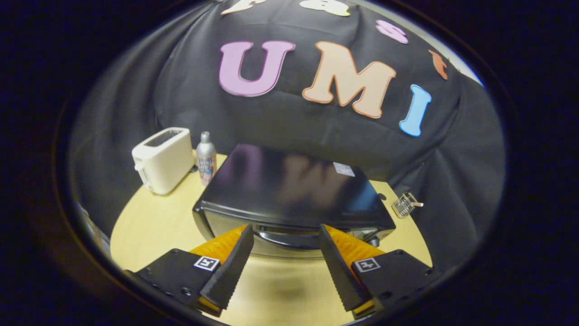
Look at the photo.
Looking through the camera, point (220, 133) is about 24 inches away.
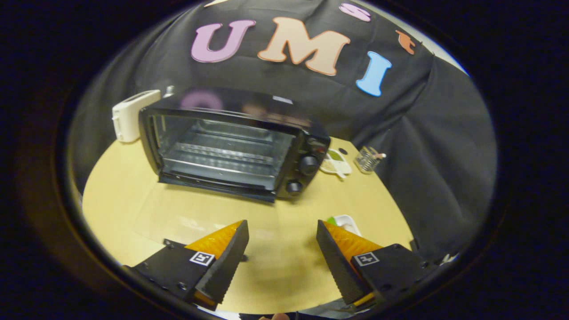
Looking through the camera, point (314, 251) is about 9 inches away.
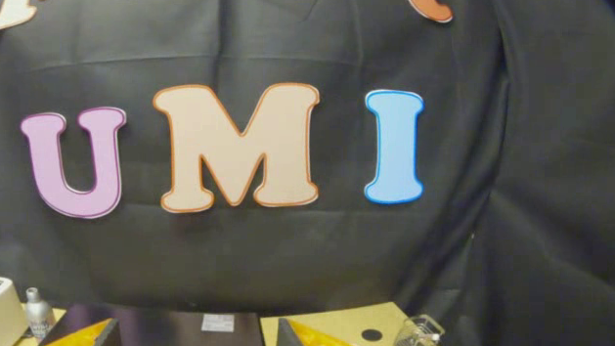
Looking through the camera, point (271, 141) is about 28 inches away.
